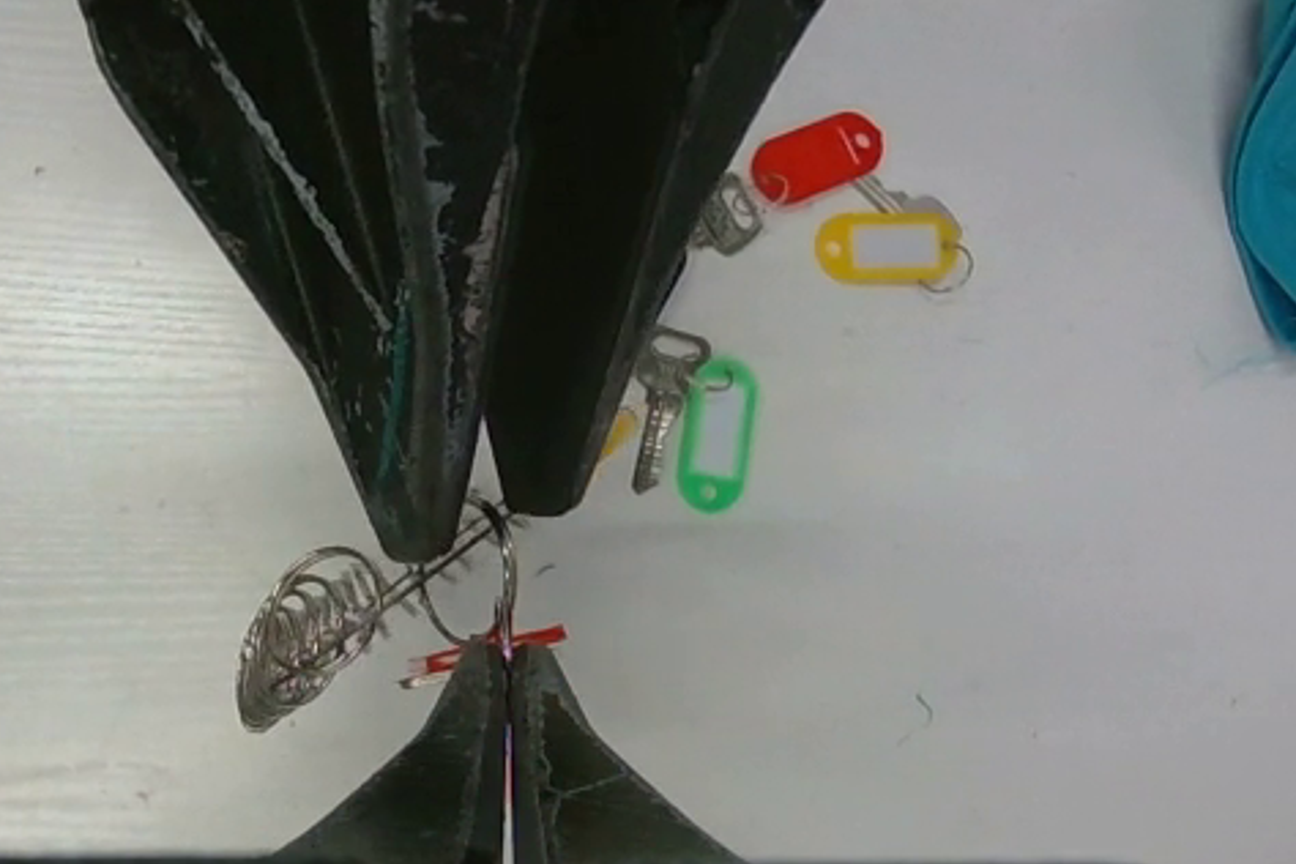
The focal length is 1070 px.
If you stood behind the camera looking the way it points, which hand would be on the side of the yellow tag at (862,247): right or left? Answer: right
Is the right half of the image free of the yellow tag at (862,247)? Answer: no
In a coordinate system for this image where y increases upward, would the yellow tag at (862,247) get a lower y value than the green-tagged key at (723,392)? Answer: no
